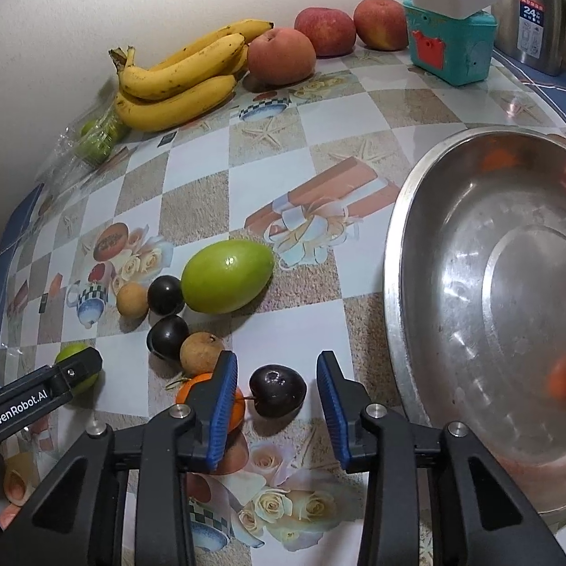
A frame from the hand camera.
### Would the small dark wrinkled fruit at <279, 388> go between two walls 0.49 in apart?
Nope

